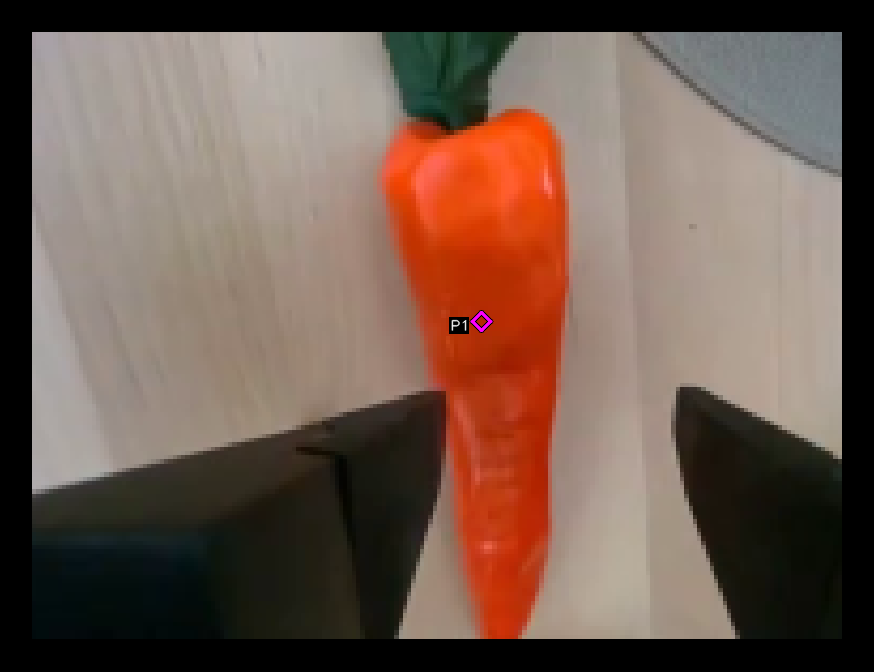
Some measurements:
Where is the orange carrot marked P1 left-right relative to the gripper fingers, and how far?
Left 0.5 in.
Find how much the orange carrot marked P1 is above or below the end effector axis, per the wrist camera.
Up 0.7 in.
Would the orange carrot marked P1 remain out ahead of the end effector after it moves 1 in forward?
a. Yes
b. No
b.
